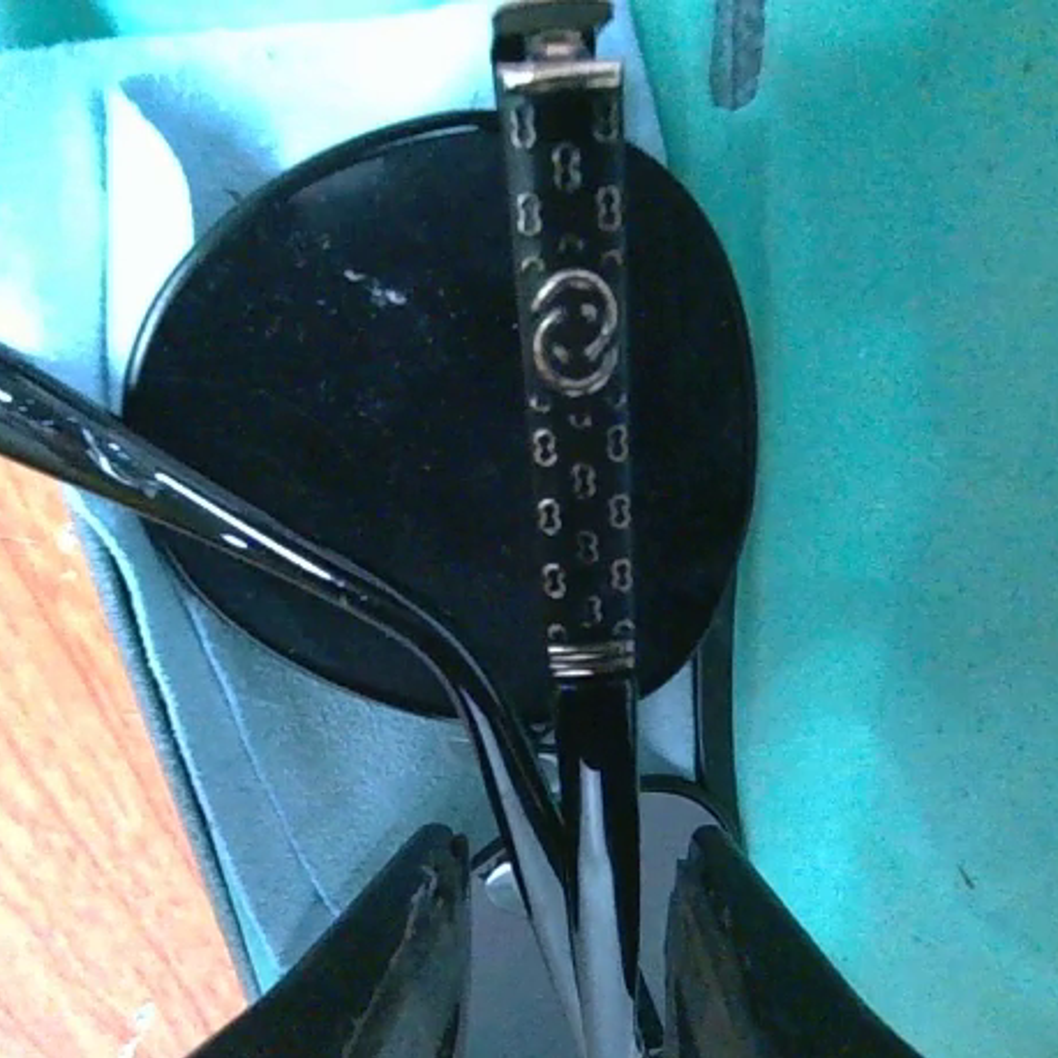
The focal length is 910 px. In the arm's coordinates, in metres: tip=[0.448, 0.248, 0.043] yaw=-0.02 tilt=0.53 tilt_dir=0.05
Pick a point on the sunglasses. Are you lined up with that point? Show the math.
Sunglasses: at (446, 416)
Where the gripper would land: (574, 858)
Error right in the image ≈ -0.006 m
Error up in the image ≈ 0.047 m
Image right, in the arm's axes = (cos(yaw), sin(yaw)) = (cos(-0.02), sin(-0.02)) = (1.000, -0.020)
Image up, in the arm's axes = (-sin(yaw), cos(yaw)) = (0.020, 1.000)
Move = error right × image right + error up × image up = -0.006 × (1.000, -0.020) + 0.047 × (0.020, 1.000) = (-0.005, 0.047) m
Target = tip + move = (0.448, 0.248) + (-0.005, 0.047) = (0.443, 0.295) m
Distance to move = √((-0.005)² + 0.047²) = 0.047 m
Lined up (within 0.02 m)? 0.047 ≥ 0.02, so no
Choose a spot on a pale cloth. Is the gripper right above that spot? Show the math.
Pale cloth: at (169, 185)
Where the gripper would land: (574, 858)
Error right in the image ≈ -0.025 m
Error up in the image ≈ 0.068 m
Image right, in the arm's axes = (cos(yaw), sin(yaw)) = (cos(-0.02), sin(-0.02)) = (1.000, -0.020)
Image up, in the arm's axes = (-sin(yaw), cos(yaw)) = (0.020, 1.000)
Move = error right × image right + error up × image up = -0.025 × (1.000, -0.020) + 0.068 × (0.020, 1.000) = (-0.024, 0.069) m
Target = tip + move = (0.448, 0.248) + (-0.024, 0.069) = (0.424, 0.317) m
Distance to move = √((-0.024)² + 0.069²) = 0.073 m
Lined up (within 0.02 m)? 0.073 ≥ 0.02, so no
